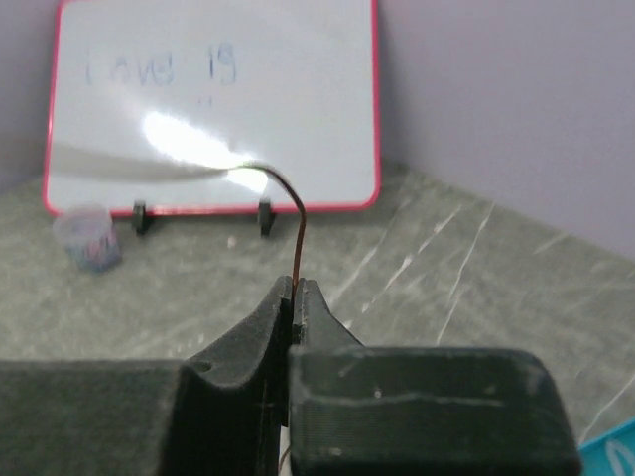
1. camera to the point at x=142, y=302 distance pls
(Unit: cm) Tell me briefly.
In camera coordinates, the point at x=142, y=302 has a depth of 44.8 cm.
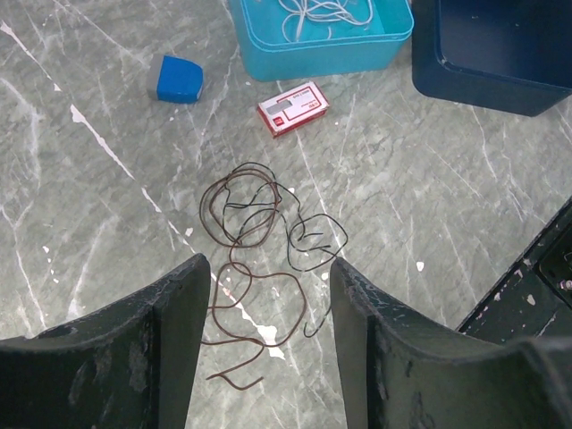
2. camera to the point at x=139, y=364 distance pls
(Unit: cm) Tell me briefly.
In camera coordinates, the point at x=139, y=364 has a depth of 7.8 cm.
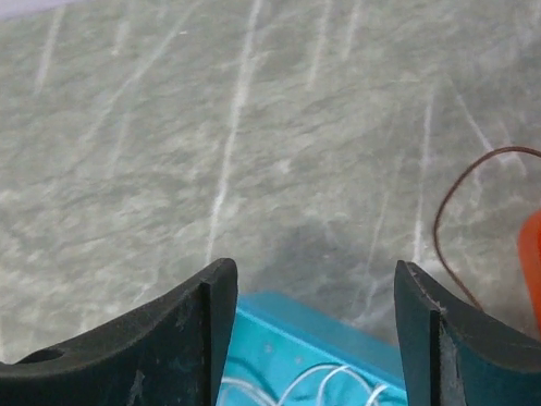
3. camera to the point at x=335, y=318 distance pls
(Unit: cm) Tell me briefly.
In camera coordinates, the point at x=335, y=318 has a depth of 25.0 cm.
